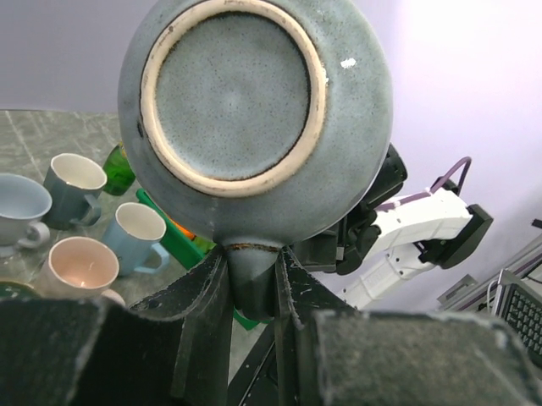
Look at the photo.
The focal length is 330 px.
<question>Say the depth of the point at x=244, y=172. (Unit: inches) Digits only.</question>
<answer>4.1</answer>
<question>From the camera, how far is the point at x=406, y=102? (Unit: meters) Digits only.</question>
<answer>0.783</answer>
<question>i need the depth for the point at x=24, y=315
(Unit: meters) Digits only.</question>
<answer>0.034</answer>
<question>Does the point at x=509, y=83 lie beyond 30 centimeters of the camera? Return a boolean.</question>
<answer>True</answer>
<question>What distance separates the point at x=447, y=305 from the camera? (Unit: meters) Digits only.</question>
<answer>0.828</answer>
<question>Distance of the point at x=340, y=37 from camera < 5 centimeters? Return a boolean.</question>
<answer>False</answer>
